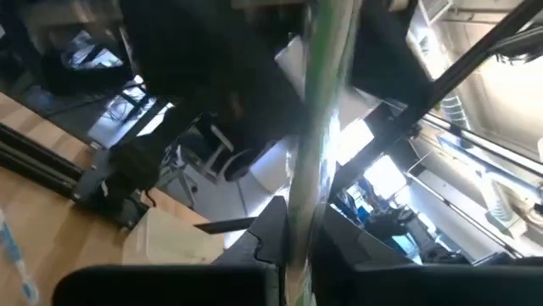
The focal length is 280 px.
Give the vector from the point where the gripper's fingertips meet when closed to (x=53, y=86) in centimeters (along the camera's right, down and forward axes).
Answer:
(-10.7, -4.9, 0.9)

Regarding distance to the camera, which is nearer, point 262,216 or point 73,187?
point 262,216

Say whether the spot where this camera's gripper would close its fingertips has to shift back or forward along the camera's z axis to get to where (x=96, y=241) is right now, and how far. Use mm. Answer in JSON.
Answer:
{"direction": "forward", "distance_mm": 364}

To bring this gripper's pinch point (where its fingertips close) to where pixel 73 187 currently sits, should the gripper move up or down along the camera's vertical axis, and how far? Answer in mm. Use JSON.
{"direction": "down", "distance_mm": 39}

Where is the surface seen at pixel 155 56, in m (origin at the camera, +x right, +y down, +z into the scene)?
(-0.043, -0.036, 0.100)

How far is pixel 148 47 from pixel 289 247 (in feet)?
0.279

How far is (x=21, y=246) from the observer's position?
0.378m

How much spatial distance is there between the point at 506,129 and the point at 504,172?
0.593 meters

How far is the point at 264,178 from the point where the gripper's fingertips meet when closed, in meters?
4.857

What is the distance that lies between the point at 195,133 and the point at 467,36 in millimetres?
2836

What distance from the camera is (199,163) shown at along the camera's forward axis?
7.551 feet

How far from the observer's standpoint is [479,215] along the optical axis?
172.34 inches

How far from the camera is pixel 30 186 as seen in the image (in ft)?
1.493

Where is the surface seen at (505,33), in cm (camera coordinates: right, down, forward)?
(50.8, -26.7, 59.5)

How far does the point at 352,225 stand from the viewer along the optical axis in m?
0.077

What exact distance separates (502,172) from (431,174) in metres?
1.281

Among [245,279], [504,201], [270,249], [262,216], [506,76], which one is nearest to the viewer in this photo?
[245,279]

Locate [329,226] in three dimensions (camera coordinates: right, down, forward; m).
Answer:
(0.016, 0.020, 0.077)

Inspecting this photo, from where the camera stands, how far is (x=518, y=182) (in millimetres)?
3358

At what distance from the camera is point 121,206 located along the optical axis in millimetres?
540

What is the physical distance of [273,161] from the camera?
4912 mm

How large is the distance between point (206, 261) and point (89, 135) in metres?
1.837

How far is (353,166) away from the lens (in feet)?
2.146

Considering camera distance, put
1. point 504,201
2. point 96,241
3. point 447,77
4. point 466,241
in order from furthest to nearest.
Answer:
point 466,241 → point 504,201 → point 447,77 → point 96,241

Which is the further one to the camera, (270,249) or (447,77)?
(447,77)

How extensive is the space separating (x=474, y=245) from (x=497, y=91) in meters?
2.639

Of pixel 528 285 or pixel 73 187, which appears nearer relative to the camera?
pixel 528 285
